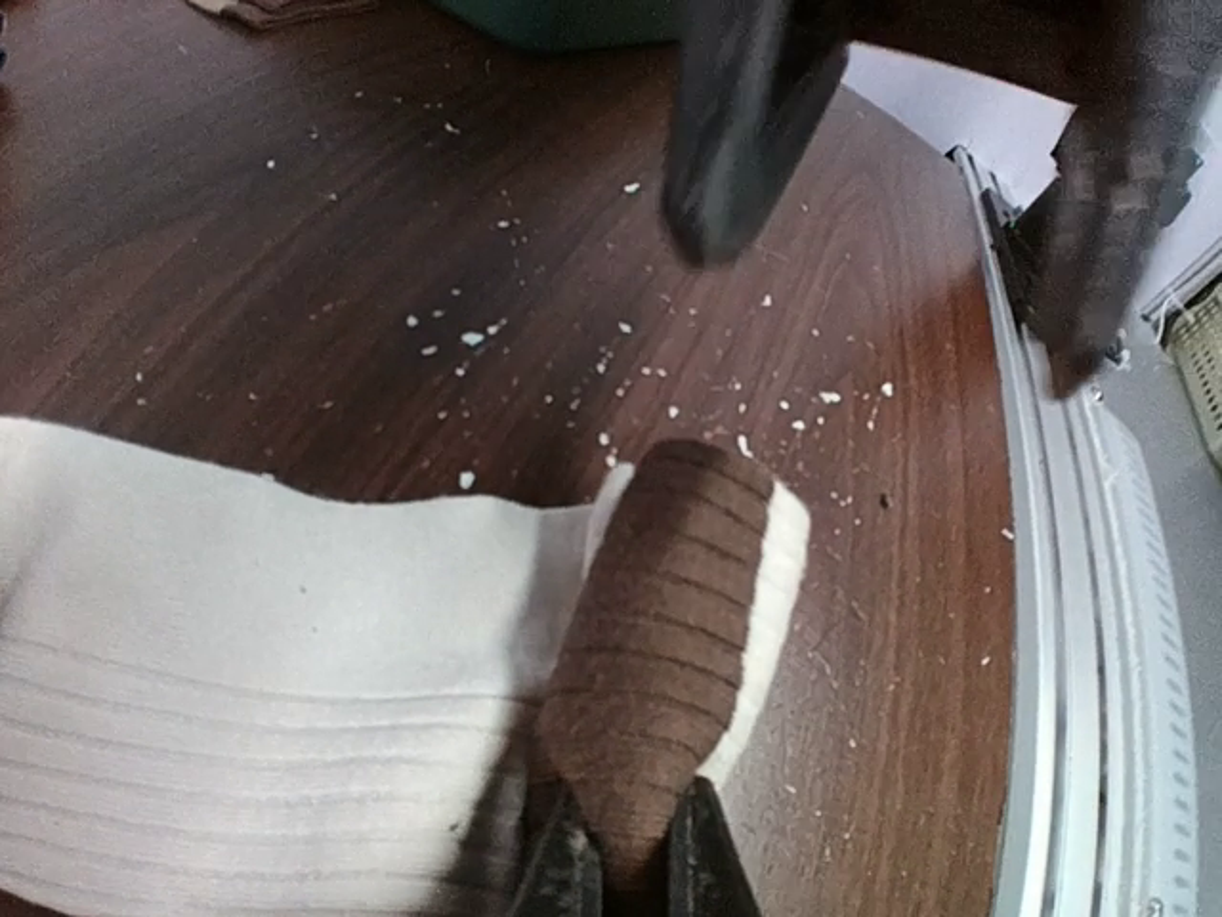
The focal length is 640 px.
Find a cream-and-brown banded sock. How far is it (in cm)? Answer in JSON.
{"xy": [659, 682], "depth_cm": 8.7}
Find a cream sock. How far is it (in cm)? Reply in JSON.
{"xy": [270, 688], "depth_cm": 8.9}
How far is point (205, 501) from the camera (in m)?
0.099
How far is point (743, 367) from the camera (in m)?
0.185
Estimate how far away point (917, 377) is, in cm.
22.6
